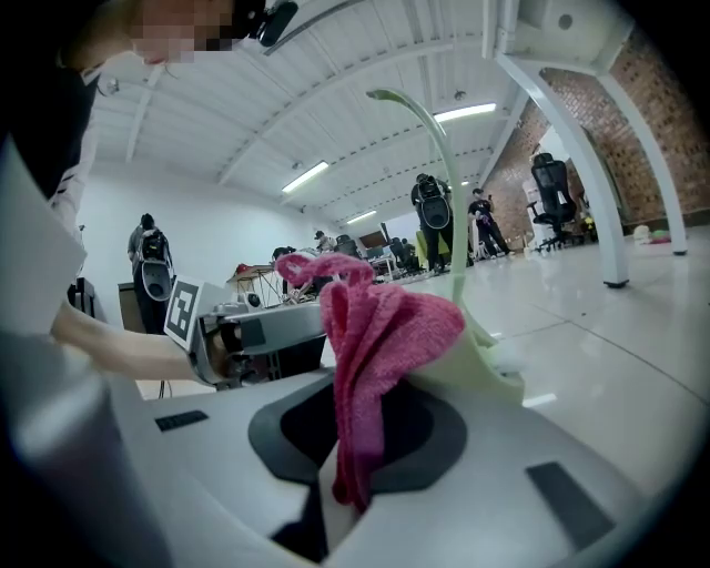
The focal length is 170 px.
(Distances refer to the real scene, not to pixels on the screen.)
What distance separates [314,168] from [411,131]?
2.10m

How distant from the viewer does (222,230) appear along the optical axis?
258.5cm

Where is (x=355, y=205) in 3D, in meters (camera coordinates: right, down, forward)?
(-0.143, -2.813, 5.717)

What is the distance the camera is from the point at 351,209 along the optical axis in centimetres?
587.4

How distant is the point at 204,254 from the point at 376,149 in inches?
152.85

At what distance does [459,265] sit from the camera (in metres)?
0.14

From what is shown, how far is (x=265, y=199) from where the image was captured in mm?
3668

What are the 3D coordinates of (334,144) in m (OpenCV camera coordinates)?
(-0.501, -2.778, 2.760)

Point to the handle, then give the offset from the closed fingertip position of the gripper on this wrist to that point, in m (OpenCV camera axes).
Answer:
(456, 192), offset (0.098, -0.139, 0.026)

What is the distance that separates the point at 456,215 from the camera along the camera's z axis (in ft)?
0.44

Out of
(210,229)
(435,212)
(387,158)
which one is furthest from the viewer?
(387,158)

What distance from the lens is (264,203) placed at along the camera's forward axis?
11.883 feet

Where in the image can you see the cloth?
[377, 334]

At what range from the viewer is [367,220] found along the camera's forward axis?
20.830 ft

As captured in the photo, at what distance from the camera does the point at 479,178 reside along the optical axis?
4414 mm

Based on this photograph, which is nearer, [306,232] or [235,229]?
[235,229]

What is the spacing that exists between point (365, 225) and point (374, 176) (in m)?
2.42

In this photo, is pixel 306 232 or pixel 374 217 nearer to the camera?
pixel 306 232

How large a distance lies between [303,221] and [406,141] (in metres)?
3.61
